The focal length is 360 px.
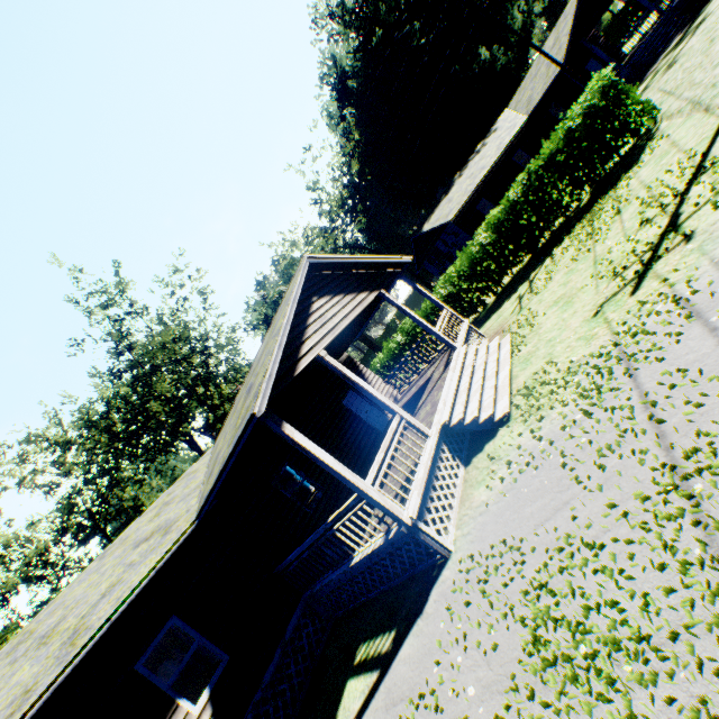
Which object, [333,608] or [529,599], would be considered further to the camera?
[333,608]

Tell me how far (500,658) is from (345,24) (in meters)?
50.9

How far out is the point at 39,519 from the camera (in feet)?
135

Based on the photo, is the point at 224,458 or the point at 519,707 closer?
the point at 519,707

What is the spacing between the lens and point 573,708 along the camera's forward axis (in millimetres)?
3342

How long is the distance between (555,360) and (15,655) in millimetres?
14363

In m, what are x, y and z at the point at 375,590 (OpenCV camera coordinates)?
(0.38, 5.40, 8.41)

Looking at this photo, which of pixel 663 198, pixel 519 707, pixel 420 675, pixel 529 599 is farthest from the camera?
pixel 663 198

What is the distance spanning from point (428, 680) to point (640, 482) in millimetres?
4054

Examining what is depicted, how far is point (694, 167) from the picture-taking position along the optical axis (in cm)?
827

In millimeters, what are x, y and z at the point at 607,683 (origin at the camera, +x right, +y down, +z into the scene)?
(2203, 2883, 3197)

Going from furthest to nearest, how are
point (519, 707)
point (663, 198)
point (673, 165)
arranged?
point (673, 165), point (663, 198), point (519, 707)

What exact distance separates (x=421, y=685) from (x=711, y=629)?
4.01 meters

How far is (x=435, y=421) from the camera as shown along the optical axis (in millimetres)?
9273

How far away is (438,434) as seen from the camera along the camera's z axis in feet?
29.9

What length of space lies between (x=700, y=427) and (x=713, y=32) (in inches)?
773

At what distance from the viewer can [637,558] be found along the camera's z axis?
372cm

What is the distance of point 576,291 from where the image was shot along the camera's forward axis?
9633mm

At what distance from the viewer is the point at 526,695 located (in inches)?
148

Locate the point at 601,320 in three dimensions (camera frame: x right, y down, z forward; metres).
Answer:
(5.05, -0.81, 7.50)

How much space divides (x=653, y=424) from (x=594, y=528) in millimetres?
1556

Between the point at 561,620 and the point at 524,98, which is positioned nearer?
the point at 561,620

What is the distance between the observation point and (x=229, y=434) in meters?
9.06
